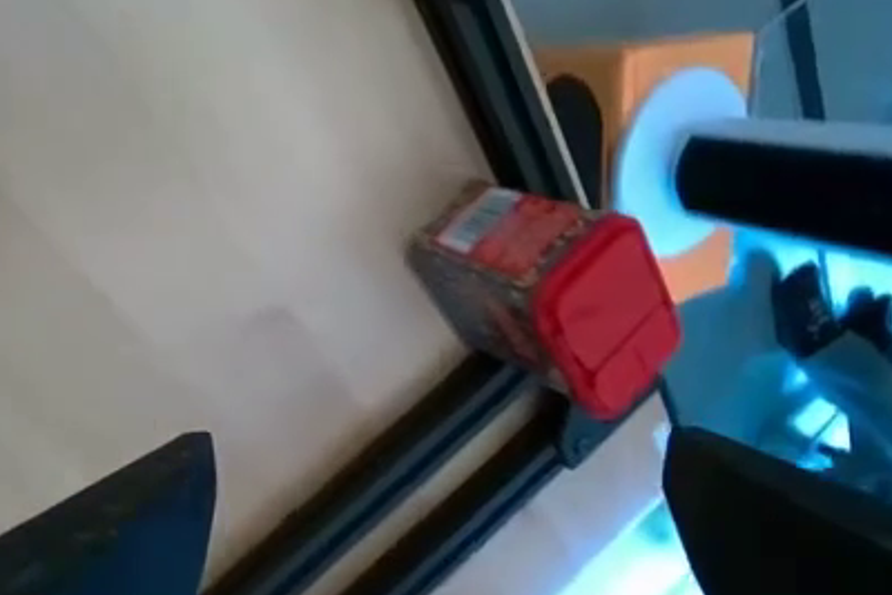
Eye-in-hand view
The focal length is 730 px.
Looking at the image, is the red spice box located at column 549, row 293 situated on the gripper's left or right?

right

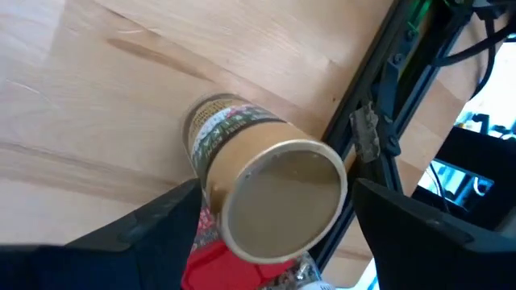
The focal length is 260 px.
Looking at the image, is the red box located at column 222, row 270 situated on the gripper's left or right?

left

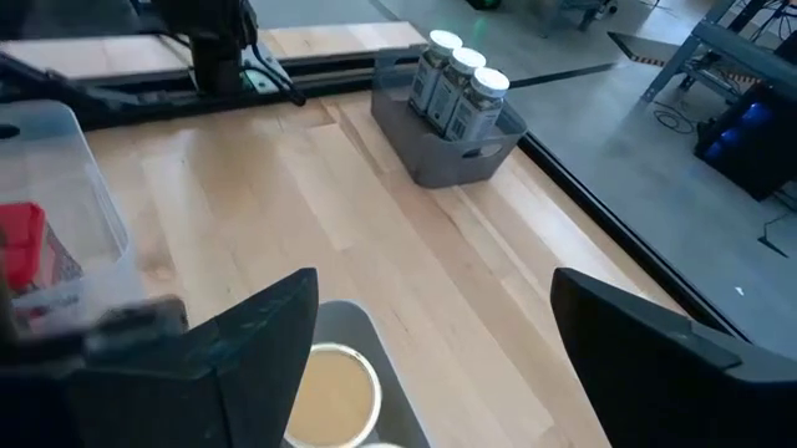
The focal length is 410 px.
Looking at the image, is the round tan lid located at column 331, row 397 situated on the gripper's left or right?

left

